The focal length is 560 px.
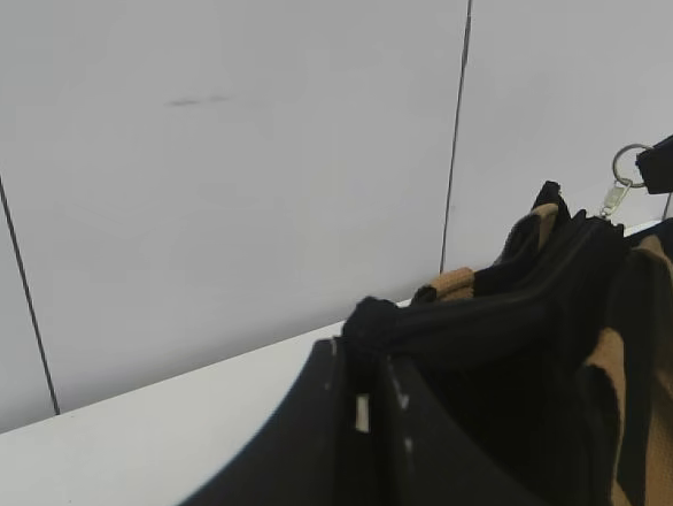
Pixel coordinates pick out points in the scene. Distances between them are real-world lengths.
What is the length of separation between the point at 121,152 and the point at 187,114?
0.178 ft

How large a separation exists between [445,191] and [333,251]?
0.136 m

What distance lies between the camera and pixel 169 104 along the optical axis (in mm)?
405

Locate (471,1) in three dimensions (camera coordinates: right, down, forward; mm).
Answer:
(119, -221, 492)

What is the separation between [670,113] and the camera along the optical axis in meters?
0.714

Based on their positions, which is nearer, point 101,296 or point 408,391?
point 408,391

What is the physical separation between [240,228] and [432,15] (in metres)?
0.245

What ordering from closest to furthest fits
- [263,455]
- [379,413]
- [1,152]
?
[263,455]
[379,413]
[1,152]

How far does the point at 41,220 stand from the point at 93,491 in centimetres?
18.7

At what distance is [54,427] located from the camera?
443mm

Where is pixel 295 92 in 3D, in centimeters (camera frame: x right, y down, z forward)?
(-3.3, -12.8, 44.9)

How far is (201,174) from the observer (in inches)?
17.36

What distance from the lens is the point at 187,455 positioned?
1.365 feet

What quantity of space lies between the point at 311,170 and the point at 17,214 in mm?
223

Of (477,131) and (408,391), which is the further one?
(477,131)

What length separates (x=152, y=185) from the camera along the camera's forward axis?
1.397 ft

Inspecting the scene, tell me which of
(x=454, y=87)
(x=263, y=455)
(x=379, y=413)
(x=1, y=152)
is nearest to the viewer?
(x=263, y=455)

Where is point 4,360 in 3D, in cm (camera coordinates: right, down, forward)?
(-24.5, 7.9, 42.9)

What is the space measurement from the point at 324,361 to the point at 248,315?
431mm

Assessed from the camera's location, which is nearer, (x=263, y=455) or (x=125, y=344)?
(x=263, y=455)

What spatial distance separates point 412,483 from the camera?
0.232 ft

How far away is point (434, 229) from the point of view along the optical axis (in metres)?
0.599

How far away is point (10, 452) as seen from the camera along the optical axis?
42.1 centimetres
